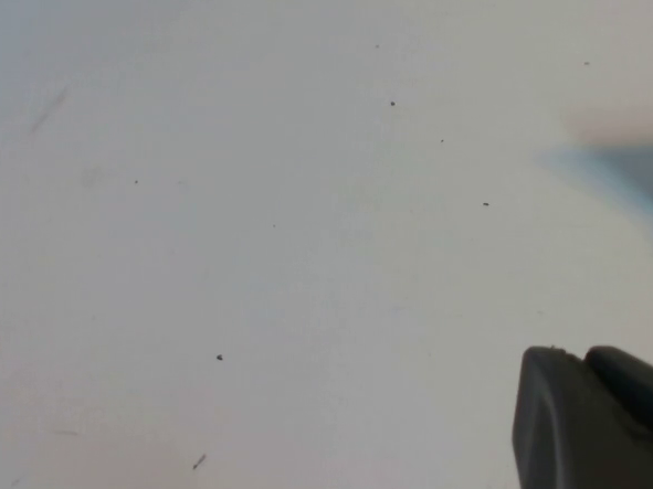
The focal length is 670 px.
Input: I wonder if the point at x=548, y=248 is further away from the camera than the point at x=457, y=68.
A: Yes
B: No
Output: B
Input: Quick one: the point at x=591, y=406 nearer the lens than the point at x=374, y=278?
A: No
B: Yes
Output: B
Input: Along the viewing direction, how far away is the point at x=642, y=247?
A: 31 centimetres
B: 56 centimetres
Output: A
Input: how far is it the point at x=306, y=264 to the point at x=266, y=64
A: 19 centimetres
B: 27 centimetres
Output: A
Input: depth from camera for the point at x=266, y=64
A: 29 centimetres
B: 19 centimetres
C: 45 centimetres
Output: C
Input: How far does the point at x=306, y=264 lie from the point of view of this shot?
A: 277 centimetres
B: 65 centimetres
C: 32 centimetres
D: 134 centimetres
Output: C
